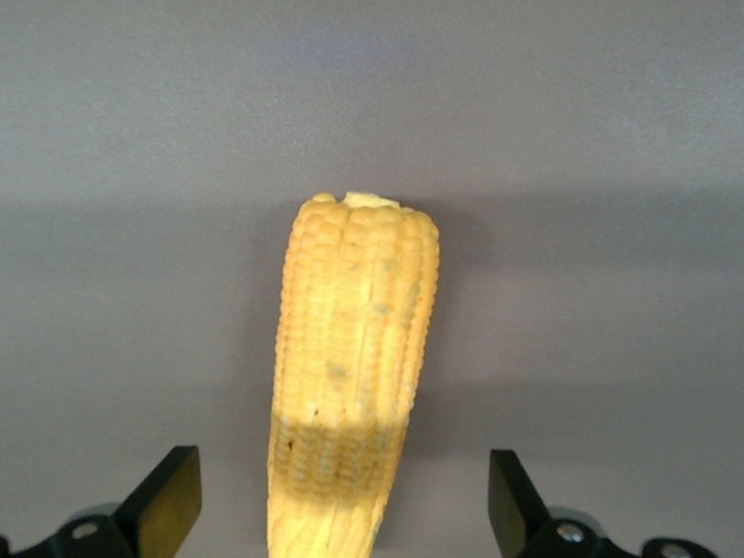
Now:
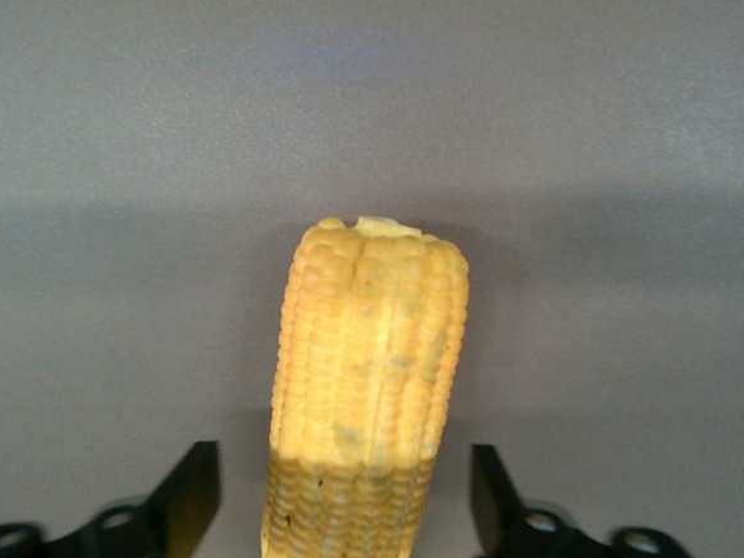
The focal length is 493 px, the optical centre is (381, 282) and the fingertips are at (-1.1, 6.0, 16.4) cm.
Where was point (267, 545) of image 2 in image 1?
[273, 470]
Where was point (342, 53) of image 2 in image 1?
[332, 52]
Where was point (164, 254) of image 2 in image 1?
[180, 228]
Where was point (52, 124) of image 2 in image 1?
[83, 116]
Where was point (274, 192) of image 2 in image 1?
[276, 173]
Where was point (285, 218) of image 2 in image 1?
[285, 195]
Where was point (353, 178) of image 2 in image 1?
[343, 160]
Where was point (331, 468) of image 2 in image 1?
[325, 400]
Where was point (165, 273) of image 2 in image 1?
[181, 245]
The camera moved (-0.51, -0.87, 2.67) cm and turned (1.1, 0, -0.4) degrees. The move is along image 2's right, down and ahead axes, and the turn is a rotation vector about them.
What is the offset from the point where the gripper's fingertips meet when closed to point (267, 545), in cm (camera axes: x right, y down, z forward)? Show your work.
In image 1: (273, 470)
Lens distortion: small
With the camera's turn undone = (273, 470) rotated by (-1.1, 0, 0.4) degrees = (271, 480)
Shift in y = 480 - 545 = -65 px
Pixels from centre = 480 - 282 = 198 px
Depth = (focal length * move down - pixels from centre * move ahead) / shift = (493 * (-0.87) - 198 * 2.67) / (-65) = (-428.91 - 528.66) / (-65) = -957.57 / (-65) = 14.7 cm
Right of the camera: about -3.4 cm
Down from the camera: about 8.0 cm
Offset = (right, down, depth) - fingertips = (-3.4, 8.0, 14.7) - (-1.1, 6.0, 16.4) = (-2.3, 2.0, -1.7) cm
Between the fingers? maybe
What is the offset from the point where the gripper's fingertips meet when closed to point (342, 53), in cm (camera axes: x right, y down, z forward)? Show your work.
In image 1: (332, 52)
Lens distortion: small
With the camera's turn undone = (332, 52) rotated by (-1.1, 0, 0.4) degrees = (334, 63)
Shift in y = 63 - 53 = 10 px
Pixels from centre = 63 - 282 = -219 px
Depth = (focal length * move down - pixels from centre * move ahead) / shift = (493 * (-0.87) - (-219) * 2.67) / 10 = (-428.91 - (-584.73)) / 10 = 155.82 / 10 = 15.6 cm
Right of the camera = (x - centre x) * depth / focal length = (342 - 381) * 15.6 / 493 = -1.2 cm
Down from the camera = (y - centre y) * depth / focal length = (53 - 282) * 15.6 / 493 = -7.2 cm
Offset = (right, down, depth) - fingertips = (-1.2, -7.2, 15.6) - (-1.1, 6.0, 16.4) = (-0.1, -13.2, -0.8) cm
Between the fingers? no
